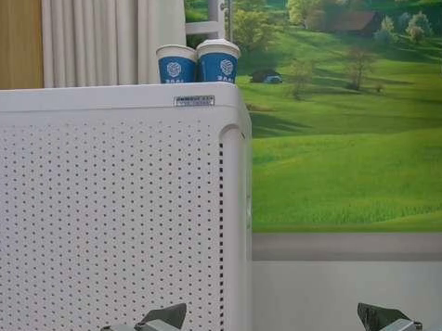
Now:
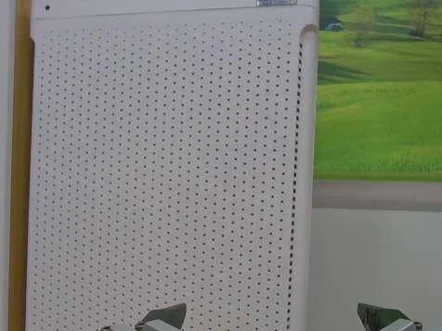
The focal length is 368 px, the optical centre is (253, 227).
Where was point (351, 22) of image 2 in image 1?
[289, 75]
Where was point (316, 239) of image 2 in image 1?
[264, 292]
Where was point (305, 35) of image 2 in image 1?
[225, 134]
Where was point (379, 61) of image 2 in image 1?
[318, 114]
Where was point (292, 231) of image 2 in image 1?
[222, 329]
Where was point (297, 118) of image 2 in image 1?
[221, 218]
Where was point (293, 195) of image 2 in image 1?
[221, 294]
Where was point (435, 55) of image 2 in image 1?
[371, 108]
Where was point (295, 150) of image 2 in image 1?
[220, 250]
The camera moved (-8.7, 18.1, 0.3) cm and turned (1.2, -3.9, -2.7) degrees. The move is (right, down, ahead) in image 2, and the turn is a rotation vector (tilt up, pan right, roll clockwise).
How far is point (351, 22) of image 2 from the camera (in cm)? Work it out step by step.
Match in image 1: (289, 75)
Lens distortion: small
With the camera's turn undone = (289, 75) rotated by (-1.2, 3.9, 2.7) degrees = (321, 85)
Shift in y = 85 − 22 = 63 px
Pixels from centre = 85 − 227 = -142 px
Depth = (focal length × move down − pixels from centre × move ahead) / shift = (368 × 18.1 − (-142) × 0.3) / 63 = (6660.8 − (-42.6)) / 63 = 6703.4 / 63 = 106.4 cm
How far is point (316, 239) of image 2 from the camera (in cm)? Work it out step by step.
Match in image 1: (264, 292)
Lens distortion: small
With the camera's turn undone = (264, 292) rotated by (-1.2, 3.9, 2.7) degrees = (286, 301)
Shift in y = 301 − 239 = 62 px
Pixels from centre = 301 − 227 = 74 px
Depth = (focal length × move down − pixels from centre × move ahead) / shift = (368 × 18.1 − 74 × 0.3) / 62 = (6660.8 − 22.2) / 62 = 6638.6 / 62 = 107.1 cm
